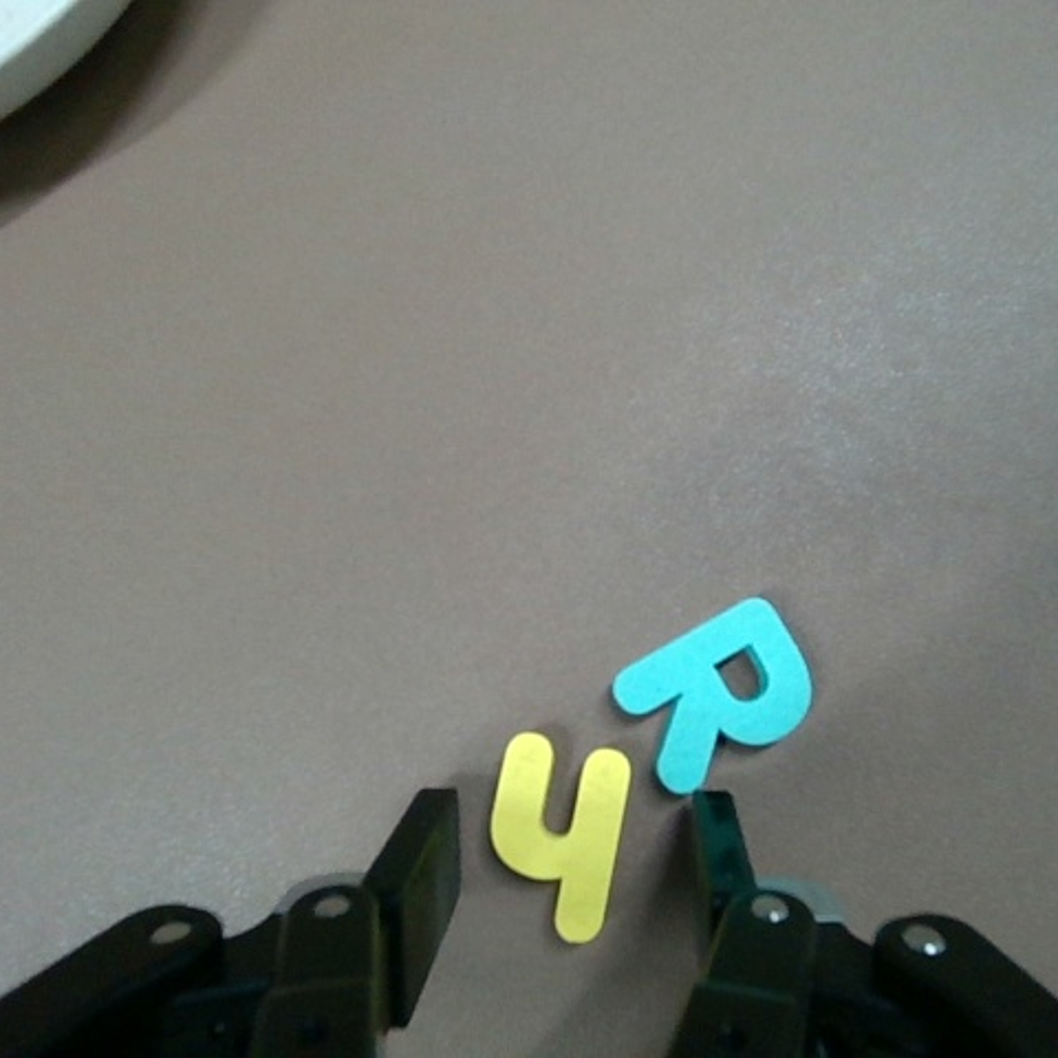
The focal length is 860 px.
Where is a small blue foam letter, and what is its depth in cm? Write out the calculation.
Pixel: (677, 673)
Edge pixels: (669, 724), (799, 649)
Size in the image = sqrt((799 - 669)**2 + (724 - 649)**2) = 150 px
Physical size ~ 2.9 cm
Distance = focal length * physical size / size in the image = 860 * 2.9 / 150 = 16.6 cm
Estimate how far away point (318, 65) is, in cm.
19.0
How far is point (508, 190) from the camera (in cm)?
18.4
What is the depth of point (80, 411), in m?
0.173
